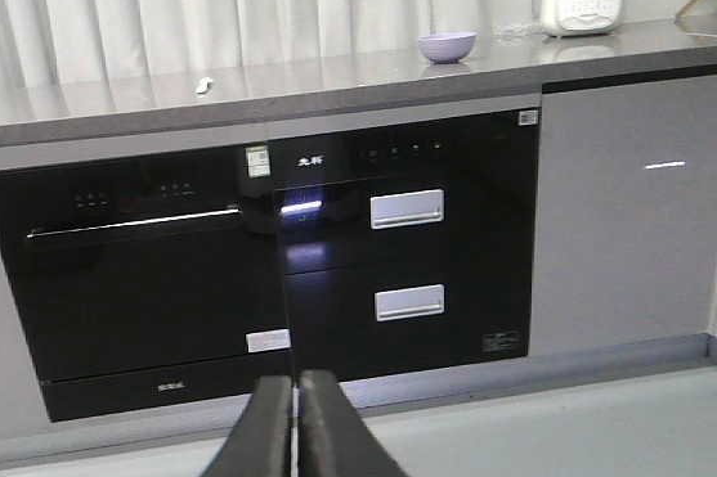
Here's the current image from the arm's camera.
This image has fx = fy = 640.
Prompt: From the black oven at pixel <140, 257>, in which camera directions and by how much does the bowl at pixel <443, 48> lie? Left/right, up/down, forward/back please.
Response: right by 26.0 inches, up by 18.3 inches, forward by 1.8 inches

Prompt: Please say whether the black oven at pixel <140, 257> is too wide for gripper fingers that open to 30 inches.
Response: no

